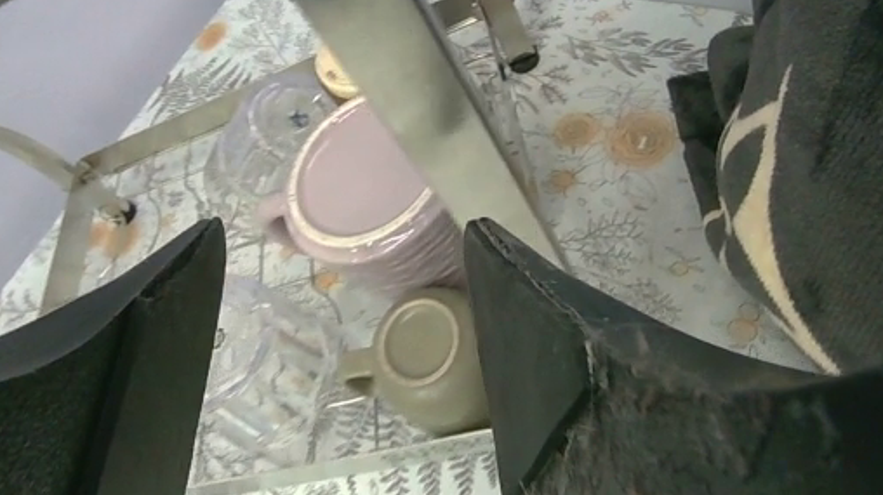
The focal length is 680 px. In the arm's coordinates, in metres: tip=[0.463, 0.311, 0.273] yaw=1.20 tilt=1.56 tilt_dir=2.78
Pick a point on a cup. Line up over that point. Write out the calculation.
Cup: pixel (421, 365)
Where the gripper would land: (612, 488)
Error right in the image ≈ -0.051 m
Error up in the image ≈ 0.035 m
Image right, in the arm's axes = (cos(yaw), sin(yaw)) = (cos(1.20), sin(1.20)) = (0.362, 0.932)
Image up, in the arm's axes = (-sin(yaw), cos(yaw)) = (-0.932, 0.362)
Move = error right * image right + error up * image up = -0.051 * (0.362, 0.932) + 0.035 * (-0.932, 0.362) = (-0.051, -0.035) m
Goal = tip + move = (0.463, 0.311) + (-0.051, -0.035) = (0.412, 0.276) m
Distance to move = sqrt((-0.051)^2 + (-0.035)^2) = 0.062 m
Lined up before moving (within 0.02 m)? 0.062 >= 0.02, so no
